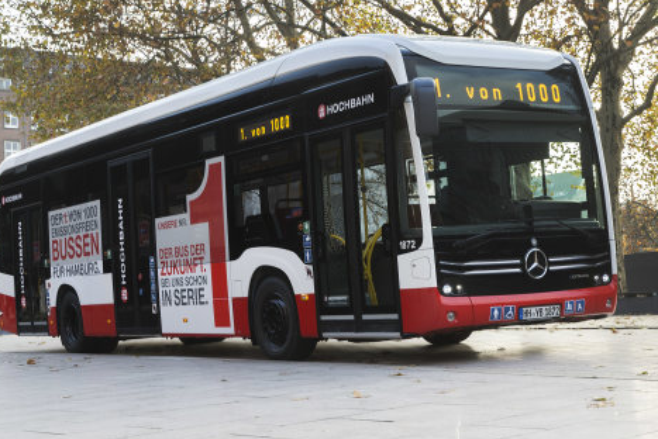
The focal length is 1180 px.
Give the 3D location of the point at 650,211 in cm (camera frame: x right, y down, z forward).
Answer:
(1383, -33, 5051)

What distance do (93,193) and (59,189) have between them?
1277 mm

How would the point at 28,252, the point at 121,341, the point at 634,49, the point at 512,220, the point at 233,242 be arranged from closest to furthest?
1. the point at 512,220
2. the point at 233,242
3. the point at 28,252
4. the point at 121,341
5. the point at 634,49

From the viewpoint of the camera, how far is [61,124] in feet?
103

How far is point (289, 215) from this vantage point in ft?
43.3

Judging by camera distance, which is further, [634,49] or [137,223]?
[634,49]

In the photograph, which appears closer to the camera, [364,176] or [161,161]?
[364,176]

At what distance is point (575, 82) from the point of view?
12.9 meters

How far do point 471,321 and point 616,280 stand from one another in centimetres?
206

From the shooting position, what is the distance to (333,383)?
10.5 meters

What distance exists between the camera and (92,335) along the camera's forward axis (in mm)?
17969

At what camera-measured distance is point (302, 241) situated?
42.6ft

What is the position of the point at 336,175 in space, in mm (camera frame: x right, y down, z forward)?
(75, -473, 12537)

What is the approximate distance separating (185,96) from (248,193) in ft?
7.25

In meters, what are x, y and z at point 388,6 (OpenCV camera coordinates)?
(1.16, -4.20, 23.18)

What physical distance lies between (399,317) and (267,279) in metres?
2.48

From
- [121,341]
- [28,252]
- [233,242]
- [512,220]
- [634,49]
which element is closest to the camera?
[512,220]

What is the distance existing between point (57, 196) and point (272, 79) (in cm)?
628

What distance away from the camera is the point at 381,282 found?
12.0m

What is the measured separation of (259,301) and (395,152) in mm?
3061

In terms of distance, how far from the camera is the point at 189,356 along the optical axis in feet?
53.2

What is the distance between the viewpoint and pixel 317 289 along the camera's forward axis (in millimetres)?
12784

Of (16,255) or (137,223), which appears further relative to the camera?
(16,255)
